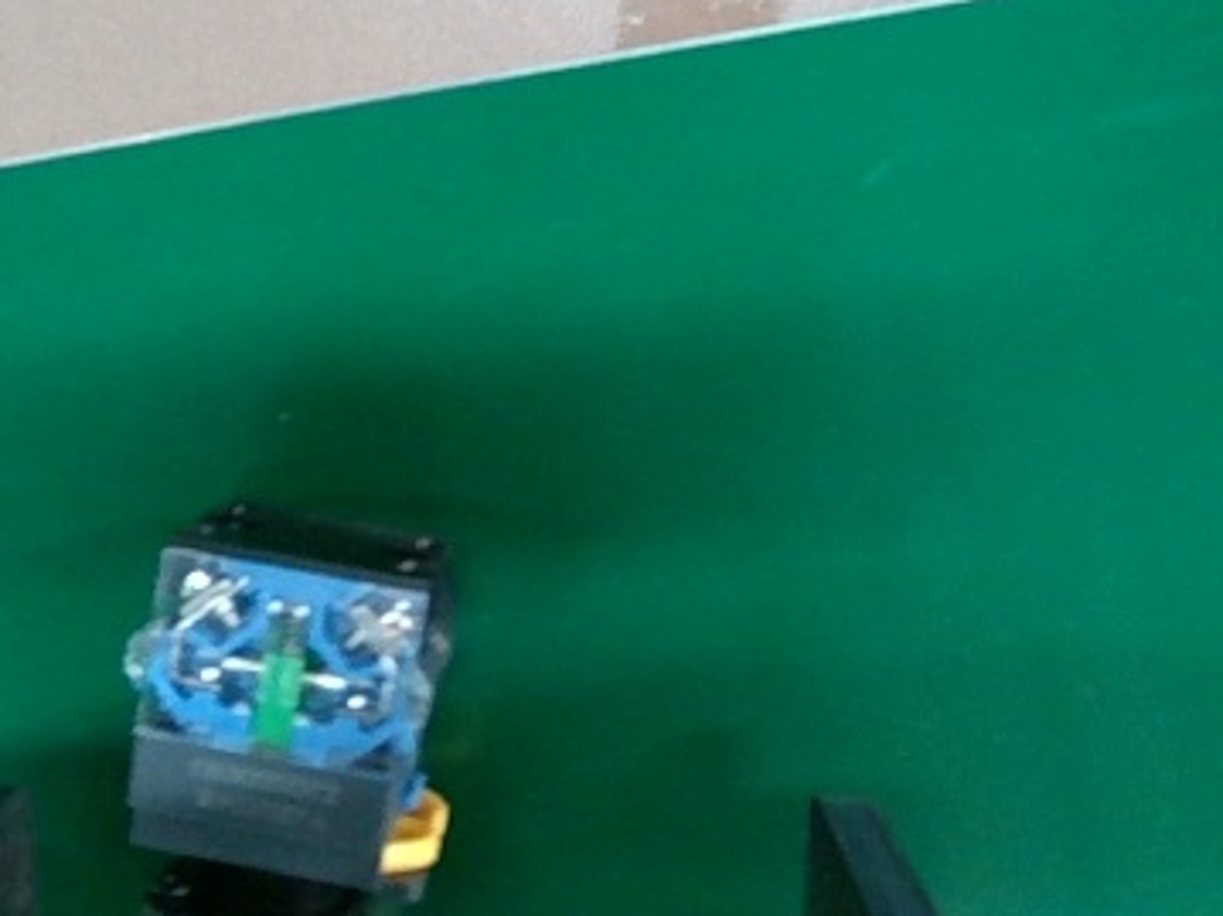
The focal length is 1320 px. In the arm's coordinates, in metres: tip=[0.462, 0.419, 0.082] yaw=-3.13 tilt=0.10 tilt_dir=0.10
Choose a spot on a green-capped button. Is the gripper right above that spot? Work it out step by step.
Green-capped button: at (277, 703)
Going straight down, the gripper lands at: (456, 756)
Offset right in the image ≈ -0.017 m
Offset up in the image ≈ 0.019 m
Image right, in the arm's axes = (cos(yaw), sin(yaw)) = (cos(-3.13), sin(-3.13)) = (-1.000, -0.012)
Image up, in the arm's axes = (-sin(yaw), cos(yaw)) = (0.012, -1.000)
Move = offset right × image right + offset up × image up = -0.017 × (-1.000, -0.012) + 0.019 × (0.012, -1.000) = (0.017, -0.019) m
Target = tip + move = (0.462, 0.419) + (0.017, -0.019) = (0.479, 0.400) m
Length of the move = √(0.017² + (-0.019)²) = 0.025 m
Lined up (within 0.02 m)? 0.025 ≥ 0.02, so no
